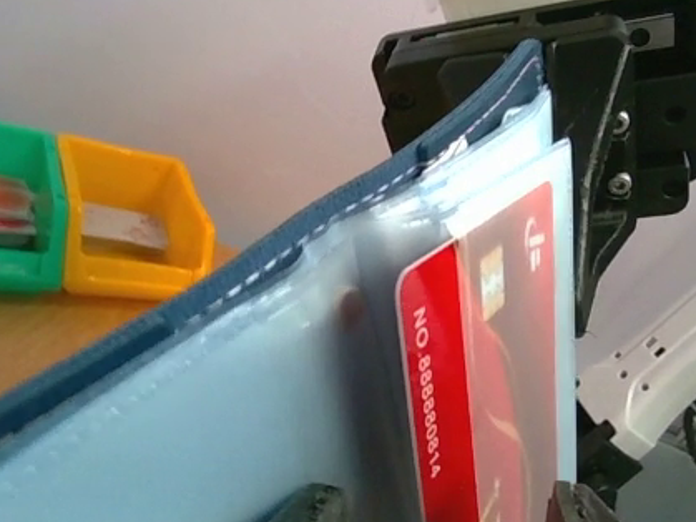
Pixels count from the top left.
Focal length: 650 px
Where, right or left, would the red plastic credit card located at x=474, y=298 be in a top-bottom flipped copy of the picture?
A. right B. left
-> A
Swinging the camera to the right, is the red plastic credit card located at x=474, y=298 lost from view earlier or later than the middle of the current shot?
A. earlier B. later
-> B
Would swinging the camera left bring the card holder located at x=83, y=501 closer to the middle of the image?
A. no B. yes
-> B
